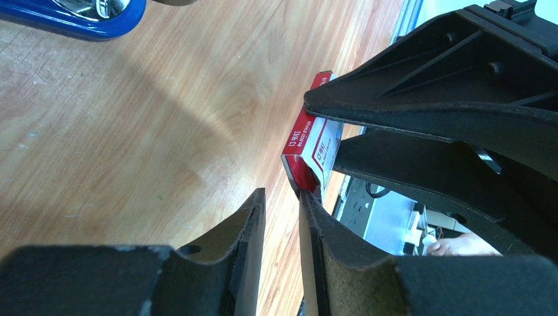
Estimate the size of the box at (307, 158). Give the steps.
Actual size ~ 4.0 cm
Edge pixels: (296, 195), (320, 118)
Size in the image = sqrt((320 - 296)**2 + (195 - 118)**2) = 81 px
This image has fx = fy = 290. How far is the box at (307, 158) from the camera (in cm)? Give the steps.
Distance = focal length * actual size / size in the image = 290 * 4.0 / 81 = 14.3 cm
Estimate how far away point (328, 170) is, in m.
0.14
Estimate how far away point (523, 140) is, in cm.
9.2
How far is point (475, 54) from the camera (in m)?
0.12
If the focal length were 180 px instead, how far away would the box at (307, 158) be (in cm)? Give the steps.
Distance = focal length * actual size / size in the image = 180 * 4.0 / 81 = 8.9 cm
